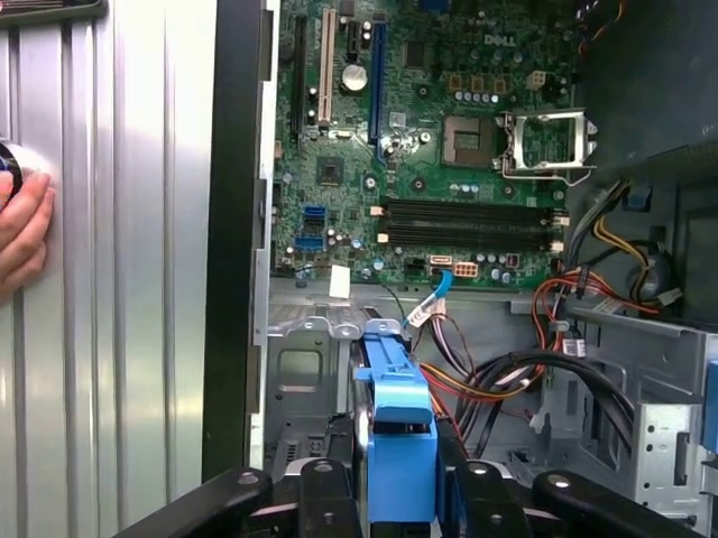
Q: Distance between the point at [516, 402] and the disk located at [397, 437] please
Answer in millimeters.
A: 291 mm
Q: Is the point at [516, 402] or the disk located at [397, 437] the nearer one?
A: The disk located at [397, 437]
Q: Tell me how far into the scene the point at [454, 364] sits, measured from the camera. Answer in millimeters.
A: 340 mm
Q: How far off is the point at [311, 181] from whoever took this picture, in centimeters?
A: 35.0 cm
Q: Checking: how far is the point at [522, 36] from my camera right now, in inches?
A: 14.1 in
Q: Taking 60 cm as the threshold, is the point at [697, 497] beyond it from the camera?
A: No
